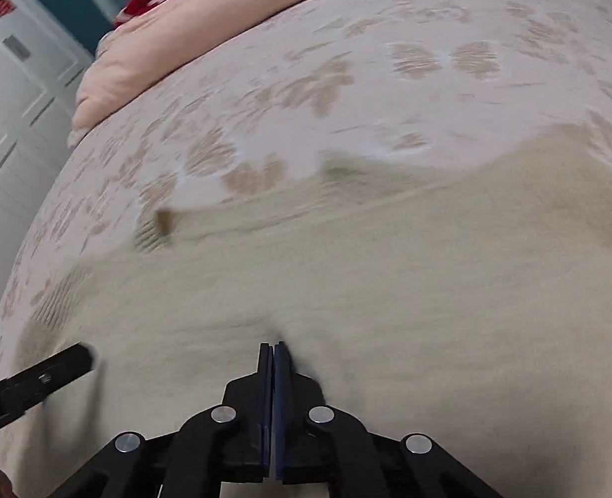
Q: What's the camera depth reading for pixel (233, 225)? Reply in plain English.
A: The camera is 190 mm from pixel (233, 225).
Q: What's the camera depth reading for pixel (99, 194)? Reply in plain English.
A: The camera is 390 mm from pixel (99, 194).
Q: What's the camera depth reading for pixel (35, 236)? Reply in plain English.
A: The camera is 491 mm from pixel (35, 236).
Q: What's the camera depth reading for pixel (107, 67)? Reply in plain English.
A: The camera is 659 mm from pixel (107, 67).
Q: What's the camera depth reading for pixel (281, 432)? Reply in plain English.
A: The camera is 74 mm from pixel (281, 432).
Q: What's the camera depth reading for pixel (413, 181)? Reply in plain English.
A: The camera is 152 mm from pixel (413, 181).
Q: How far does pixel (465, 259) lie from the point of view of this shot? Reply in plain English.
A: Looks like 123 mm.
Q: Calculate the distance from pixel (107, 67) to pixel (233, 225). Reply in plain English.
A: Close to 888 mm.
